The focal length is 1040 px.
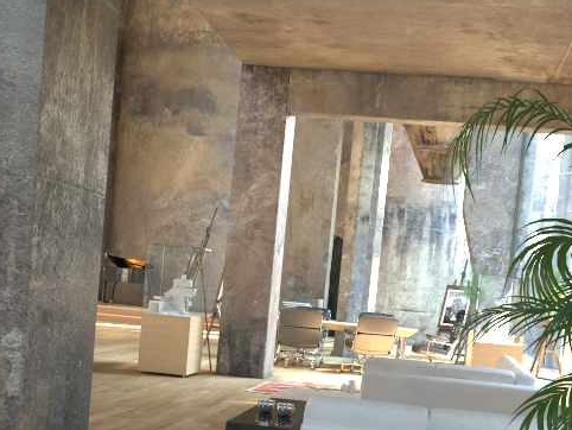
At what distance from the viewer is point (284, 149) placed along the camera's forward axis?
13.2m

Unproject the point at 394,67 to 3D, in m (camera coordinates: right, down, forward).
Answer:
(1.28, -1.70, 12.65)

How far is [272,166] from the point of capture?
518 inches

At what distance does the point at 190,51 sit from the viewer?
2742 centimetres

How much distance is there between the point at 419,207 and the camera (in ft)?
86.1

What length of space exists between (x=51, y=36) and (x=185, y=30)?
72.9ft

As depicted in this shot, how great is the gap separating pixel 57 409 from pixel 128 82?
76.4 ft

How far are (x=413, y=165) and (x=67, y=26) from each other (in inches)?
825

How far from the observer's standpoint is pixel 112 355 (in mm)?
14518

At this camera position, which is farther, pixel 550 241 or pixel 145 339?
pixel 145 339

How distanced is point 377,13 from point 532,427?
22.2 feet

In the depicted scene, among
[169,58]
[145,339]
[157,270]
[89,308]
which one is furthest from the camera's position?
[157,270]

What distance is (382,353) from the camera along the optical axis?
49.7 ft

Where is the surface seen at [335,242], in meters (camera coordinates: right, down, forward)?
(1.29, 0.75, 27.44)

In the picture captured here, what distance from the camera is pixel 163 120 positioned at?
27500mm

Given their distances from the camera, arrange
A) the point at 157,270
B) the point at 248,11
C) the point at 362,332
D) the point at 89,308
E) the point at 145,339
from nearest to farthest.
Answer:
the point at 89,308, the point at 248,11, the point at 145,339, the point at 362,332, the point at 157,270

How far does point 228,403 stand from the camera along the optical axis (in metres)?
10.0

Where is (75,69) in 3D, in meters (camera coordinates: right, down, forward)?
(-1.17, -0.79, 5.98)

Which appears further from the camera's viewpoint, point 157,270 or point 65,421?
point 157,270

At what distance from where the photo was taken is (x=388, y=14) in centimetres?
1041

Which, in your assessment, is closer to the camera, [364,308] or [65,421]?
[65,421]

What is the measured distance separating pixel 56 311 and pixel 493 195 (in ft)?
46.6

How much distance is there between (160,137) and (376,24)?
1718 cm
